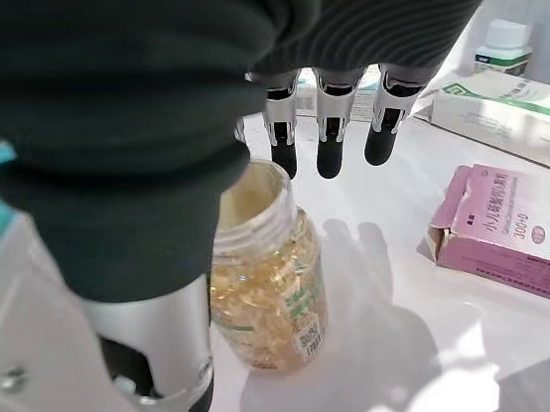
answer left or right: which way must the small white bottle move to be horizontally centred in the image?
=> left
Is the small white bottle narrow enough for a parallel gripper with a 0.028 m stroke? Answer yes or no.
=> no
